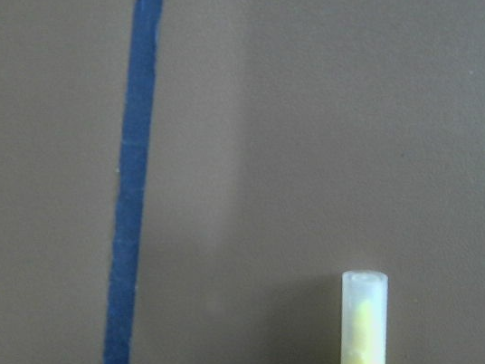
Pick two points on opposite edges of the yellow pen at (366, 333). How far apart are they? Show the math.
Physical span ≈ 1.6 cm
Edge pixels: (341, 333), (386, 334)
Span in the image = √((386 − 341)² + (334 − 333)²) = 45 px
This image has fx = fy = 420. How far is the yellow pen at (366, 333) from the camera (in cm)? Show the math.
Distance from the camera = focal length × physical span / span in the image = 420 × 1.6 / 45 = 14.9 cm
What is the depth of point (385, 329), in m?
0.155
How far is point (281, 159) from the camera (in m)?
0.153
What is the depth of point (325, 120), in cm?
15.2
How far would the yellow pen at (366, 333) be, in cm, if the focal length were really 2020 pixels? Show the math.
Distance from the camera = focal length × physical span / span in the image = 2020 × 1.6 / 45 = 71.8 cm
